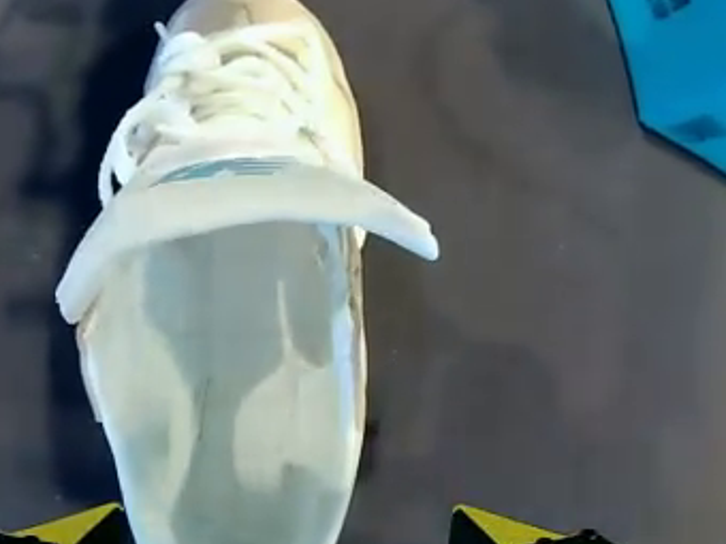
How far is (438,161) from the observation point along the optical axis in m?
0.25

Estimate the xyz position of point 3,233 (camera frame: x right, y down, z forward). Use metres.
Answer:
(-0.194, -0.031, 0.190)

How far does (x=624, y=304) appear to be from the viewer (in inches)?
11.05

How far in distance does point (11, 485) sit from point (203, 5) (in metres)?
0.27

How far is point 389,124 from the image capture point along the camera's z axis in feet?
0.81

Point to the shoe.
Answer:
(229, 359)

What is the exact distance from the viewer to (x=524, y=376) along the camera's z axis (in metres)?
0.26

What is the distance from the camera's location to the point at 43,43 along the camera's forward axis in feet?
0.67

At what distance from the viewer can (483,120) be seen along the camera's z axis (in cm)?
26.3

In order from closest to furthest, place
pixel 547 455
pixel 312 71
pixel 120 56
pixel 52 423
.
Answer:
pixel 312 71 < pixel 52 423 < pixel 120 56 < pixel 547 455

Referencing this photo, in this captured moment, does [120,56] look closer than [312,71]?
No

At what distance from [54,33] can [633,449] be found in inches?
19.23

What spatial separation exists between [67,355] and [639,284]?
37.1cm

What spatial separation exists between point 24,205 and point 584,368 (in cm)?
35.2

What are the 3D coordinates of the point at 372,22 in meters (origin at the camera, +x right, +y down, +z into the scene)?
(0.012, -0.158, 0.252)

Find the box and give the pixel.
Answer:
(699, 16)

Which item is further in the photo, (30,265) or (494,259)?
(494,259)

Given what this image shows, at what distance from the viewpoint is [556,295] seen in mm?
265

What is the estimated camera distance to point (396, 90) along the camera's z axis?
25.0 cm
